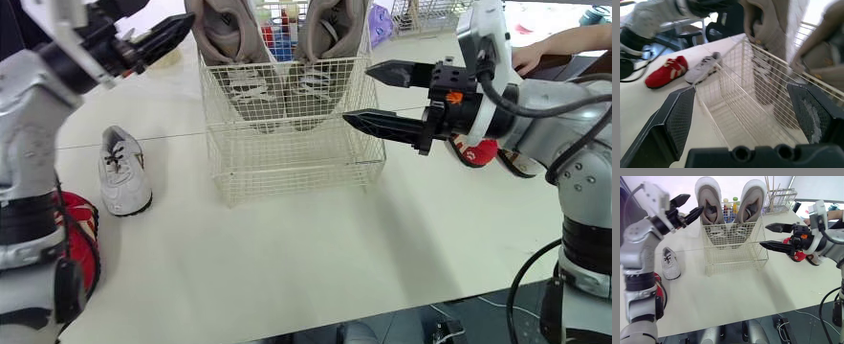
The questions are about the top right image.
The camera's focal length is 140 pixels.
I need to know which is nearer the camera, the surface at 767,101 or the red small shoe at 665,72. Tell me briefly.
The surface at 767,101 is the nearer one.
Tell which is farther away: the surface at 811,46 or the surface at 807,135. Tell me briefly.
It's the surface at 811,46.
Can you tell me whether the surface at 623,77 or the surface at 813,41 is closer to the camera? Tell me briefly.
the surface at 813,41
